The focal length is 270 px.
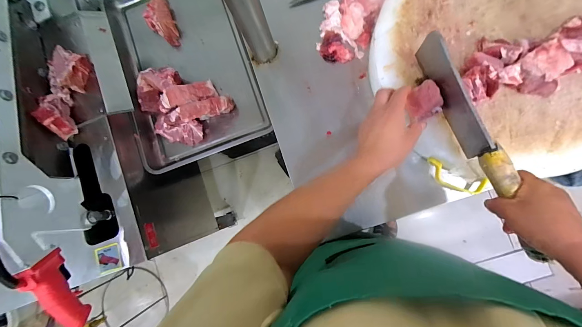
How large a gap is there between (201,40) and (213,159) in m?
0.660

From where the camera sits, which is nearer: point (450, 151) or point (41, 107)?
point (450, 151)

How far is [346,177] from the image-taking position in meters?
0.339

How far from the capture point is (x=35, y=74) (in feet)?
2.116

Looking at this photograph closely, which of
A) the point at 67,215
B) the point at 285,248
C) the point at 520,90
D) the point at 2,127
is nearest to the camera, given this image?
the point at 285,248

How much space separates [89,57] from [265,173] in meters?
0.899

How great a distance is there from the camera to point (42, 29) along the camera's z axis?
72.4 centimetres

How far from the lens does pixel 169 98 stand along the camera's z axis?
73.1 cm

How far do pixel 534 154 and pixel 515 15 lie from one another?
0.254 metres

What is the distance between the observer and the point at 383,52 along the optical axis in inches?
19.35

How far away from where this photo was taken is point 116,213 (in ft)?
2.161

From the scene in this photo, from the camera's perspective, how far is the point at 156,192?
0.760 m

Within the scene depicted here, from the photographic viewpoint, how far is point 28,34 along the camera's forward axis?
26.64 inches

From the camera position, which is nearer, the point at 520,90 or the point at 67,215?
the point at 520,90

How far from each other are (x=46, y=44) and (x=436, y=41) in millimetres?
959

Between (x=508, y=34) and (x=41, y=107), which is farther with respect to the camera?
(x=41, y=107)

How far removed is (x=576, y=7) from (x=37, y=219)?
1076 mm

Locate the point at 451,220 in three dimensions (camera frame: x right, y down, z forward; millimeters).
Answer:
(754, 268, 1256)

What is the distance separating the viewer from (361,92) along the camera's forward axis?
1.826 feet

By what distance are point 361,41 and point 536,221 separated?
0.430m

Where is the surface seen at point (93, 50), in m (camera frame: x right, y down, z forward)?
(-0.515, -0.295, 0.695)

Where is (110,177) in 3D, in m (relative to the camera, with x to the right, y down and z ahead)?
(-0.444, 0.034, 0.656)

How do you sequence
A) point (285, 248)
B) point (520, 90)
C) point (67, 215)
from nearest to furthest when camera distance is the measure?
point (285, 248), point (520, 90), point (67, 215)
